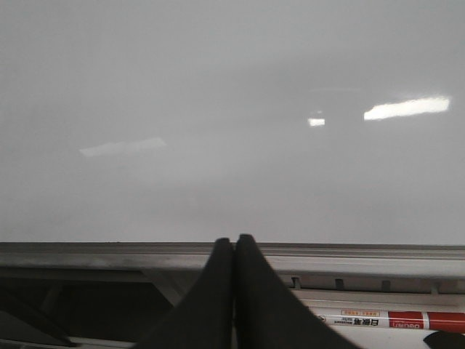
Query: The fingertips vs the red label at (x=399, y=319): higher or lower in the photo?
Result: Higher.
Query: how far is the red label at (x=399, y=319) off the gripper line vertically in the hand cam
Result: 6.8 inches down.
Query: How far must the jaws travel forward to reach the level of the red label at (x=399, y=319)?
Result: 6.1 inches.
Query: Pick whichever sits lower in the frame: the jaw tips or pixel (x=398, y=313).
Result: Pixel (x=398, y=313).
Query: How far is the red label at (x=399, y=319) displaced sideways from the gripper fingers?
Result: 6.0 inches right.
